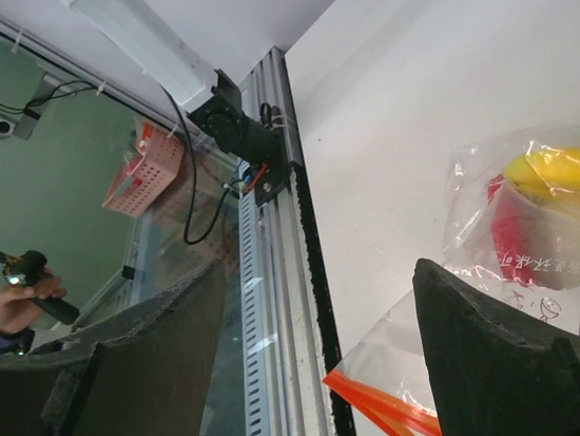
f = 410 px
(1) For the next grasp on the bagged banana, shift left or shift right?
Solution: Right
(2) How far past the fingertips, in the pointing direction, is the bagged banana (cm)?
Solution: About 7.8 centimeters
